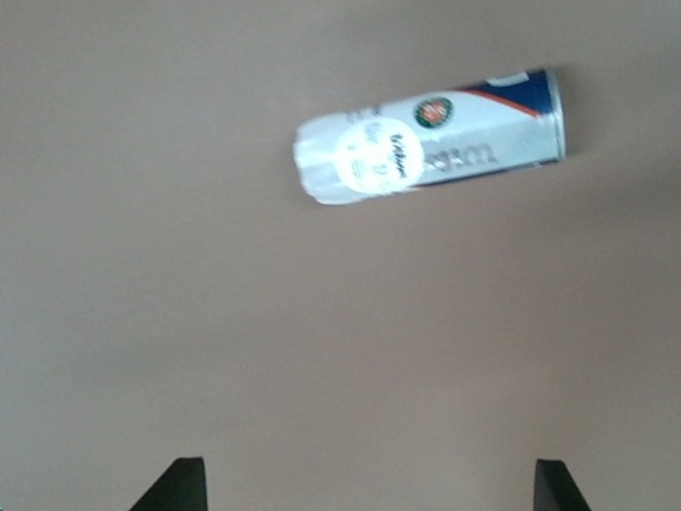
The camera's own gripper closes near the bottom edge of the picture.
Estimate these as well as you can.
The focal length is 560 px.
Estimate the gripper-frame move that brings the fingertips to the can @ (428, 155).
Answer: You'd move 28 mm right, 136 mm up and 278 mm forward.
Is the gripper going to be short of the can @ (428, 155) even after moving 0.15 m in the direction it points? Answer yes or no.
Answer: Yes
